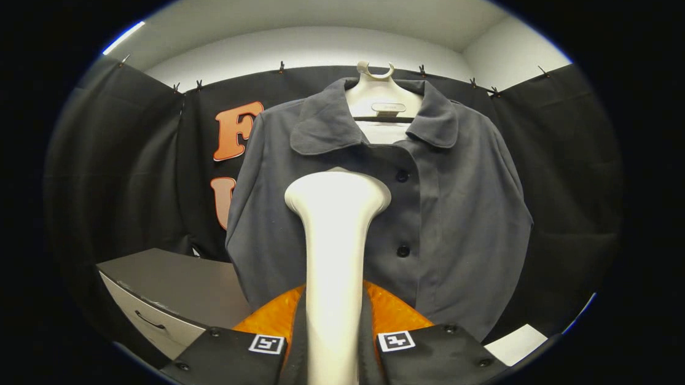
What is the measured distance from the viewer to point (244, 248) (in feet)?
0.612

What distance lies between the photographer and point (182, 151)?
833 millimetres

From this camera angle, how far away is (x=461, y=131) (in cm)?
23.3

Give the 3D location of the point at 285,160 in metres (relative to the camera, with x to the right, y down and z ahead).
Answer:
(-0.066, -0.044, 0.224)

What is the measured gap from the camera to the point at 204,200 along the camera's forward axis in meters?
0.907

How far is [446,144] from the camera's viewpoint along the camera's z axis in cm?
22.1

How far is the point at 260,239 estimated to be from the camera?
20.4 cm

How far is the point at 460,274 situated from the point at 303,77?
1141 millimetres

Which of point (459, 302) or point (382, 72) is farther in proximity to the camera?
point (382, 72)

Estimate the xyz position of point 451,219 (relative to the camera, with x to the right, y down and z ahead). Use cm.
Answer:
(13.3, 3.7, 21.3)

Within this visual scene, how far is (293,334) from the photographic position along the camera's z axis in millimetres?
71

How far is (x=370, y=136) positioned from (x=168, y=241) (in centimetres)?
118.7

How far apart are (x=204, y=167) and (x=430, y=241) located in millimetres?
1119

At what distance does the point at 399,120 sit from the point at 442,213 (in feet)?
0.489

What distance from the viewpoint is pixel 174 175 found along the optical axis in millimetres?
821

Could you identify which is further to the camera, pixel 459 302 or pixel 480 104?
pixel 480 104

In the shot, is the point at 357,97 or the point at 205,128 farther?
the point at 205,128
